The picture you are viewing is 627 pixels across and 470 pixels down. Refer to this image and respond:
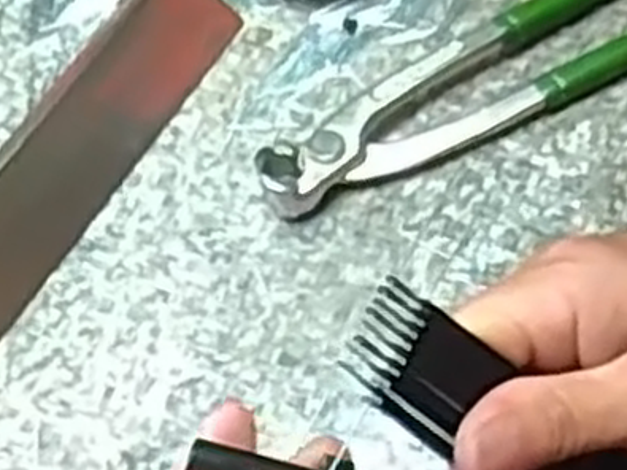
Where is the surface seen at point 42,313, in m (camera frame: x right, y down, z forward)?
(-0.091, 0.027, 0.420)

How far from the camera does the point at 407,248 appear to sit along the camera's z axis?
1.348ft

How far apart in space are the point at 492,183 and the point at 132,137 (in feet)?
0.437

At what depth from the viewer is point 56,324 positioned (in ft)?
1.369

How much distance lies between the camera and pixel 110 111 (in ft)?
1.472

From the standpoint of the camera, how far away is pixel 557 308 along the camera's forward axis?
29.7 cm

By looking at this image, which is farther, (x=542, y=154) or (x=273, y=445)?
(x=542, y=154)

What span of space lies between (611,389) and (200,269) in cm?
17.0

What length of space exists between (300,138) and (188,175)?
0.043 metres

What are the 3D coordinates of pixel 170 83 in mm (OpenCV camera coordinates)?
(-52, -57, 457)

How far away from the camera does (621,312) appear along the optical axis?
11.62 inches

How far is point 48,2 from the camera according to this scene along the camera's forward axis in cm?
50.1

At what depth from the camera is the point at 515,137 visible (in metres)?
0.425

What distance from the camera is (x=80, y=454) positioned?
39.0 cm

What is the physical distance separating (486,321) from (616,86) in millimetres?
160

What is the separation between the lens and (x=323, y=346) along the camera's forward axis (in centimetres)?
39.4

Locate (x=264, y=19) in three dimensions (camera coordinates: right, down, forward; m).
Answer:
(-0.019, -0.084, 0.475)

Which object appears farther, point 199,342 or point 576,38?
point 576,38

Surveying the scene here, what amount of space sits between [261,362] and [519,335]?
0.117 meters

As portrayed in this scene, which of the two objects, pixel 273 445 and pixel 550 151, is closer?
pixel 273 445

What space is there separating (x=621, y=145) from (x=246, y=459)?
8.01 inches
